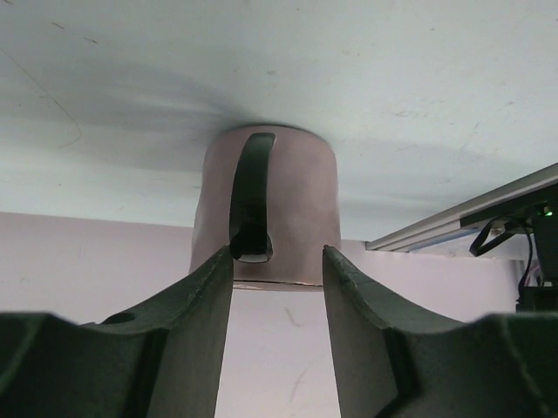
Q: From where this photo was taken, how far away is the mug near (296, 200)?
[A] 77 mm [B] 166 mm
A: [B] 166 mm
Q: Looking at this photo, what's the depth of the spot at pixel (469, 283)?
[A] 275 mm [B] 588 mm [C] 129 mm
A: [B] 588 mm
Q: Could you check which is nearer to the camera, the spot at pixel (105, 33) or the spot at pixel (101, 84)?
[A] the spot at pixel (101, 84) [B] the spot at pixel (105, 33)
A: [B] the spot at pixel (105, 33)
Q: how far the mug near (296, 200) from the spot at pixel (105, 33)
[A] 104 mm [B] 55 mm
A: [A] 104 mm
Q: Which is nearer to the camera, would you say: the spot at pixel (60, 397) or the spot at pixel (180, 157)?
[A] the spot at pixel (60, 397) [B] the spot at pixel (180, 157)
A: [A] the spot at pixel (60, 397)
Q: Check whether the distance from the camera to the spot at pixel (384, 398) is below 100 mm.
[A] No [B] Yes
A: [B] Yes
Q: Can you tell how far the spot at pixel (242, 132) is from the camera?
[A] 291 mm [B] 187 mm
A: [B] 187 mm
